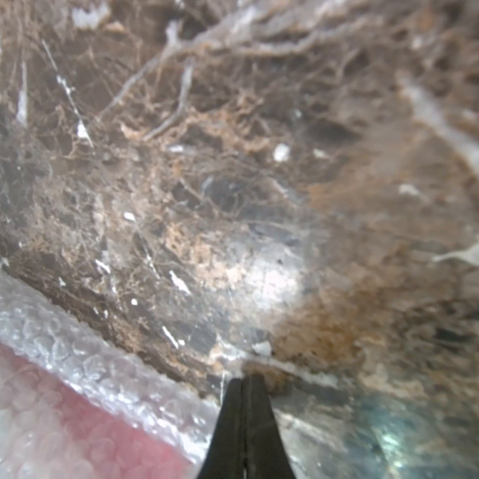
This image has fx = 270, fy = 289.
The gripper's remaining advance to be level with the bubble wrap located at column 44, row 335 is 4.2 centimeters.
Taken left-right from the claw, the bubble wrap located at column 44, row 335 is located 10.8 centimeters left.
